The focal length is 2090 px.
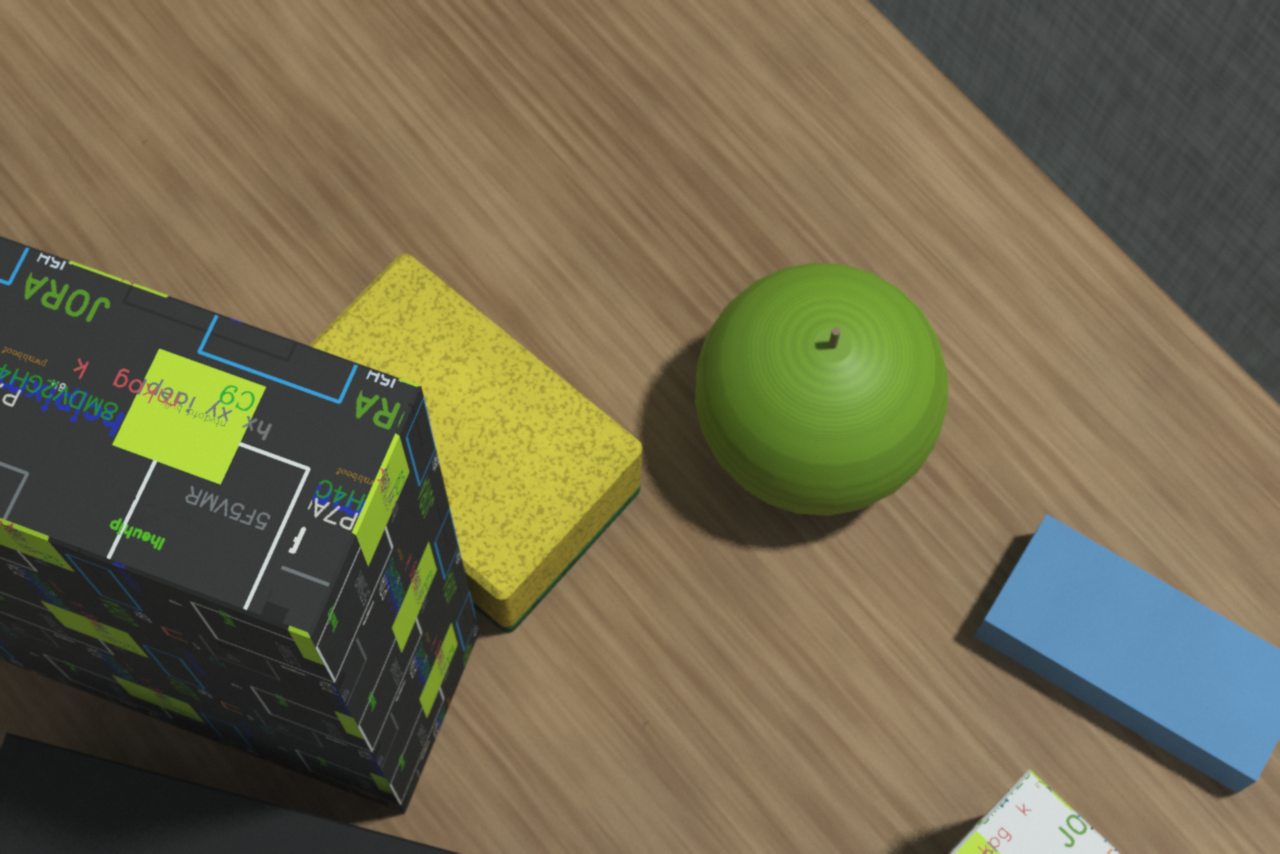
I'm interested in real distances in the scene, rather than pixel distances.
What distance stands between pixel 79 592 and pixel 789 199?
30.0 cm

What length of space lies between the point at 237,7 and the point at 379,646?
0.30 meters

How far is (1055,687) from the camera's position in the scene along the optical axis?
0.63 m

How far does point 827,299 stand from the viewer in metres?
0.60

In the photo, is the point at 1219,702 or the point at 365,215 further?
the point at 365,215

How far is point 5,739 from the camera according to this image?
0.58m

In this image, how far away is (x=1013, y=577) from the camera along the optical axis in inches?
24.52

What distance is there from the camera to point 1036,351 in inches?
26.34

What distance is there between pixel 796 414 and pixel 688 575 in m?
0.08

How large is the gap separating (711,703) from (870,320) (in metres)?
0.12

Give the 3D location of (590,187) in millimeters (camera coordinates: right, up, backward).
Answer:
(-16, 79, -687)

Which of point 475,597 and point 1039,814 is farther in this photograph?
point 475,597

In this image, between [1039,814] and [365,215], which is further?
[365,215]

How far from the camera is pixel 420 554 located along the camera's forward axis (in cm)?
50.2

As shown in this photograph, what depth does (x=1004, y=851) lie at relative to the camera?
0.54m

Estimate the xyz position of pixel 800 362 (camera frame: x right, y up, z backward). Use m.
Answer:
(0.045, 0.018, -0.593)

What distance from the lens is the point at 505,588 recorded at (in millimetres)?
597

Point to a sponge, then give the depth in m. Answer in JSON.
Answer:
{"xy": [495, 436], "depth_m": 0.613}
